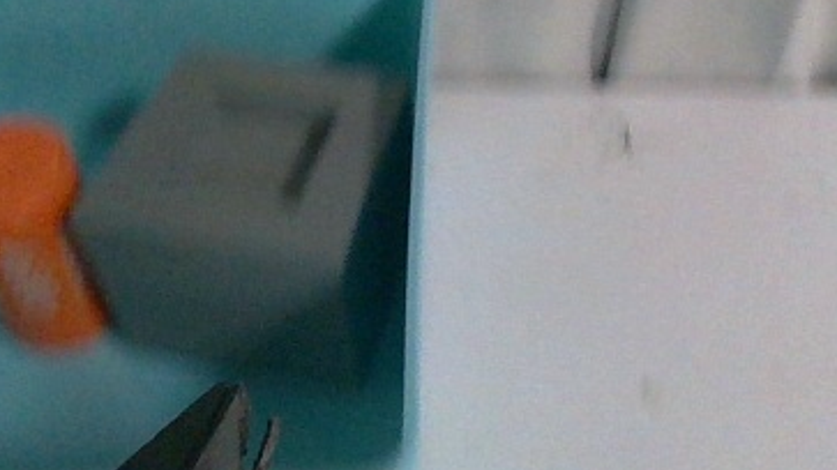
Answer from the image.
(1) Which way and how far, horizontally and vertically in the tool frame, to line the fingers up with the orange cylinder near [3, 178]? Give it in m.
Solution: Left by 0.175 meters, down by 0.079 meters
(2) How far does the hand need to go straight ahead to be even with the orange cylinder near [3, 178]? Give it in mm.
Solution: 185 millimeters
